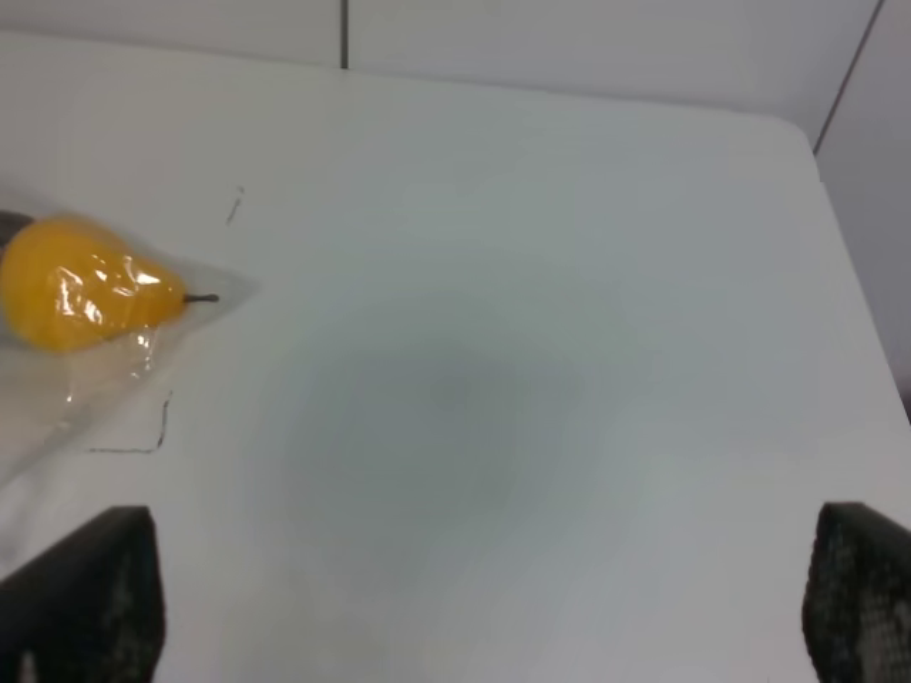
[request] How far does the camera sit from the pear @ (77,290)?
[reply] I'd say 47.1 cm.
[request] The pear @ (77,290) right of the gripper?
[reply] no
